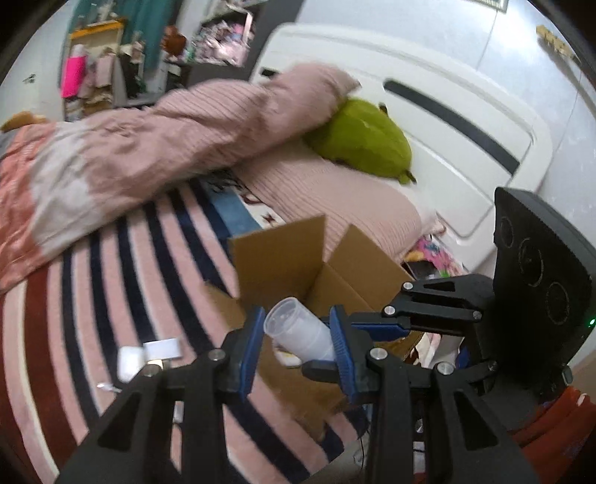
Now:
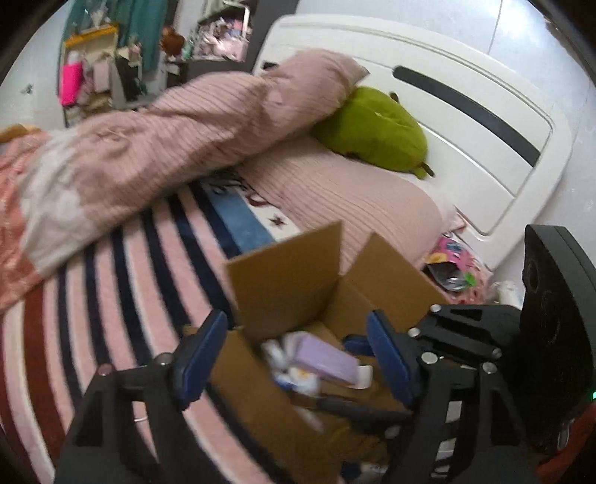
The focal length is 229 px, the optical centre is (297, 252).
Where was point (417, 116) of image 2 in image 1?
[404, 127]
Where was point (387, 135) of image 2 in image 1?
[373, 144]
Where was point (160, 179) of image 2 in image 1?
[166, 175]
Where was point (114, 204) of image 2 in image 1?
[121, 194]
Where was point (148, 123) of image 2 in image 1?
[156, 123]
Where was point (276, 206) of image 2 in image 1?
[268, 205]
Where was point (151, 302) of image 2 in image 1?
[153, 284]
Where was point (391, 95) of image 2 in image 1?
[380, 107]
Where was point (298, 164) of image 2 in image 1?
[290, 167]
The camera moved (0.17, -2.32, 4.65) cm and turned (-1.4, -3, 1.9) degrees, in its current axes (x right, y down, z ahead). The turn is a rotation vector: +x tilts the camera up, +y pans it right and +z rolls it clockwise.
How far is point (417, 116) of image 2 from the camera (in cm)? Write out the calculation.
Match in image 1: (404, 127)
Lens distortion: too large to triangulate
Depth by eye ≈ 54.4 cm
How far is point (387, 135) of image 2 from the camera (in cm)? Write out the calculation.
Match in image 1: (373, 144)
Lens distortion: too large to triangulate
Depth by eye ≈ 48.8 cm
